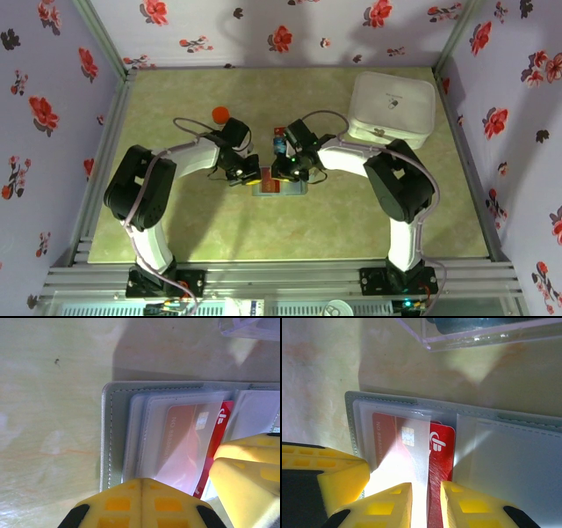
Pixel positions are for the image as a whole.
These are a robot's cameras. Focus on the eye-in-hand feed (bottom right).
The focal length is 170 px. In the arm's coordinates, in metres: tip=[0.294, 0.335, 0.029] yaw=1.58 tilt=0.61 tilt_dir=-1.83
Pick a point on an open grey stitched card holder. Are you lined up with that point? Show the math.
Open grey stitched card holder: at (352, 418)
Going straight down, the gripper lands at: (433, 483)
Gap right in the image ≈ -0.068 m
Gap up in the image ≈ 0.031 m
Image right, in the arm's axes = (cos(yaw), sin(yaw)) = (cos(1.58), sin(1.58)) = (-0.009, 1.000)
Image up, in the arm's axes = (-sin(yaw), cos(yaw)) = (-1.000, -0.009)
Move = gap right · image right + gap up · image up = -0.068 · (-0.009, 1.000) + 0.031 · (-1.000, -0.009) = (-0.030, -0.068) m
New position = tip + move = (0.294, 0.335) + (-0.030, -0.068) = (0.264, 0.267) m
Distance to move = √((-0.030)² + (-0.068)²) = 0.074 m
Lined up (within 0.02 m)? 0.074 ≥ 0.02, so no
